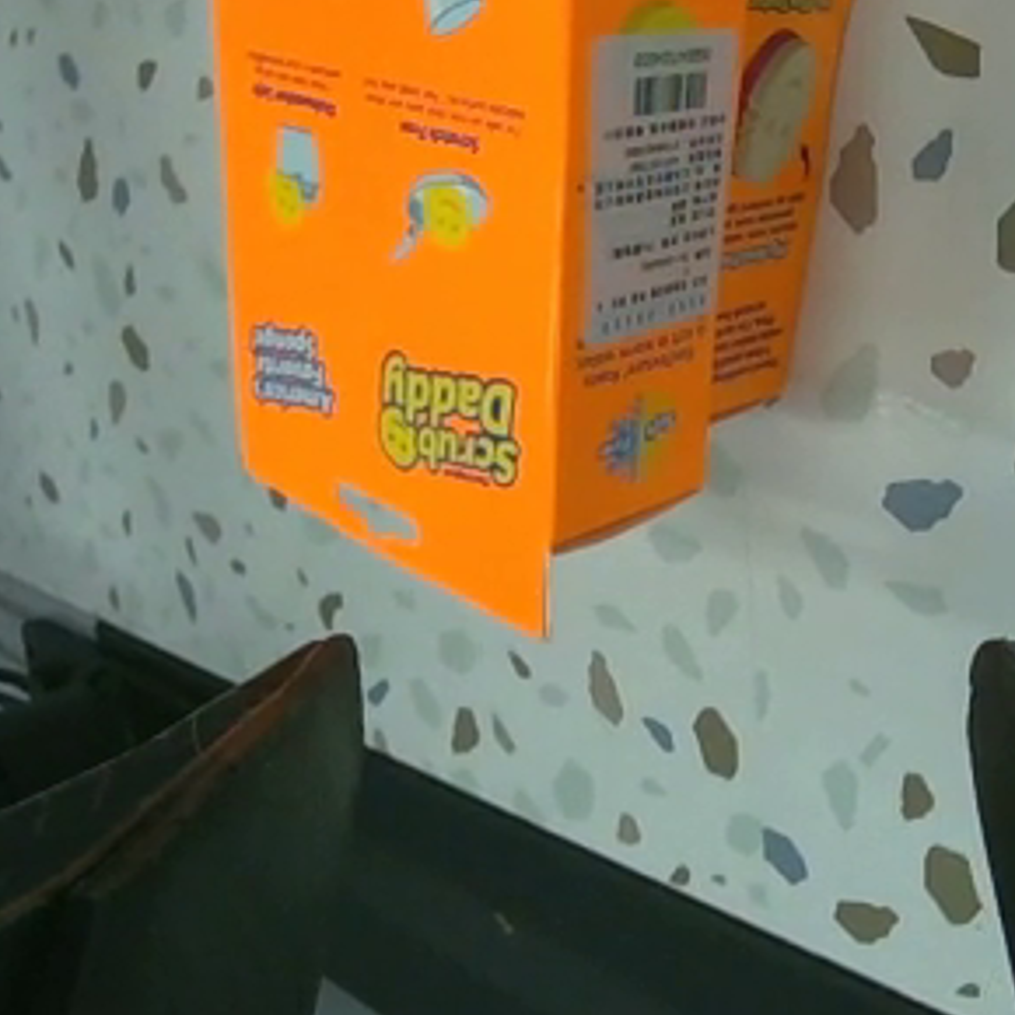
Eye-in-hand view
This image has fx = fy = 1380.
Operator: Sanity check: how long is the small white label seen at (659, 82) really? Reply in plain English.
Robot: around 0.048 m
